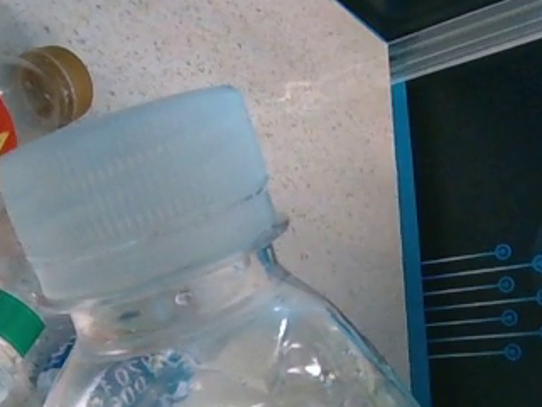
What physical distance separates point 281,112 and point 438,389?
0.38 meters

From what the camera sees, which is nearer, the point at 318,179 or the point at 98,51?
the point at 98,51

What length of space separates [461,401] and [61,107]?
1.858 feet

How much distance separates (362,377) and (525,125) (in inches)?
27.81

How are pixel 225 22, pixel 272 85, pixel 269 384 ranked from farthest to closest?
pixel 272 85 → pixel 225 22 → pixel 269 384

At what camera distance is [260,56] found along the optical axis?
56.6 cm

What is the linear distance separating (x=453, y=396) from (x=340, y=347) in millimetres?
687

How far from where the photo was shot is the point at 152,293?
0.290ft

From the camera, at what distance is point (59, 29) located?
397 millimetres

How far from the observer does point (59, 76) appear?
1.103 ft

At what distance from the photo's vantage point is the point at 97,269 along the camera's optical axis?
0.09 meters

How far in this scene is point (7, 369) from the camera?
276 millimetres

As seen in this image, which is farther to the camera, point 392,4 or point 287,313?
point 392,4

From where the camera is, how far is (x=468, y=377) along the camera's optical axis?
0.72 m

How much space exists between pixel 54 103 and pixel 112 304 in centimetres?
26.2

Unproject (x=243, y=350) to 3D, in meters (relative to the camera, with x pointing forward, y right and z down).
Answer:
(0.089, -0.004, 0.020)

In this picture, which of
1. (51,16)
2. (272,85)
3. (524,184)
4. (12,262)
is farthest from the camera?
(524,184)

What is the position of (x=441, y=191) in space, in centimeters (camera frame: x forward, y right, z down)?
(78.4, 20.2, -1.3)

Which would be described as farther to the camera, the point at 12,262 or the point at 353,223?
the point at 353,223

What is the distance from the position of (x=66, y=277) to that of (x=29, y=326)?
0.22 m

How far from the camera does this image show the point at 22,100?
0.992ft

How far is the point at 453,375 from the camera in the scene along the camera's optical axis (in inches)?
28.70

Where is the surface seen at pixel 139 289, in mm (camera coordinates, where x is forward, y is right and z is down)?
(88, -18, 12)
